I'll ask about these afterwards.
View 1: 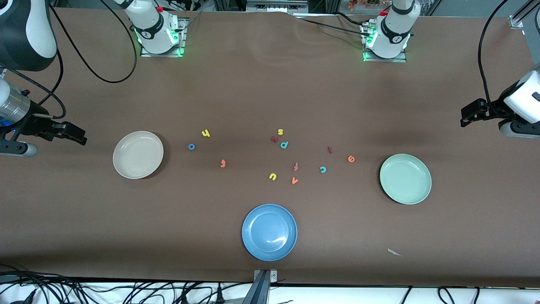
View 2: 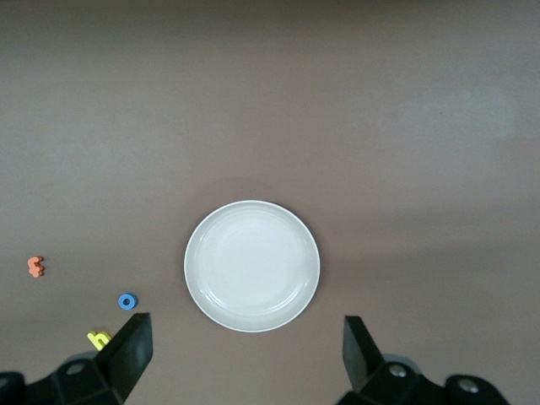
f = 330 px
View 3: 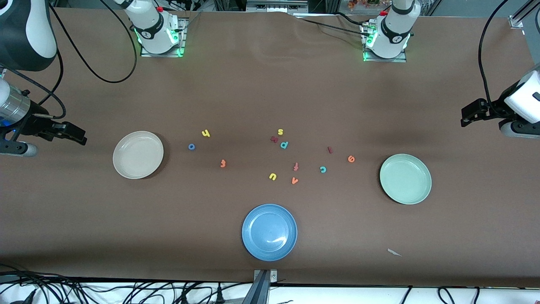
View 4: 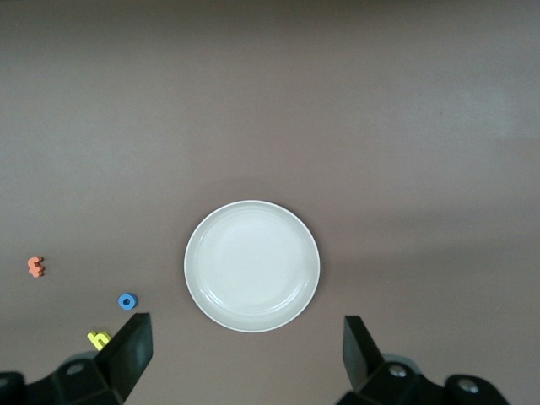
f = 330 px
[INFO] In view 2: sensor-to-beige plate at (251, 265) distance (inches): 19.6
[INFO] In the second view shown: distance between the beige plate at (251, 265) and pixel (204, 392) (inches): 8.8
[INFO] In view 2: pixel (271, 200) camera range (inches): 19.3
